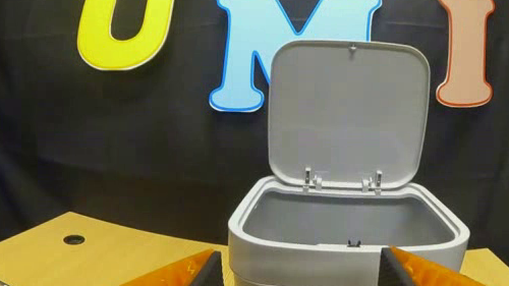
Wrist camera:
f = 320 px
To fit around the lid near (x=350, y=88), the fingers should spread nineteen centimetres.
From where the picture was taken, the grey plastic bin is about forty centimetres away.
From where the picture was taken, the lid near (x=350, y=88) is about thirty-seven centimetres away.
The direct distance between the lid near (x=350, y=88) and the grey plastic bin near (x=341, y=199) works out to sixteen centimetres.
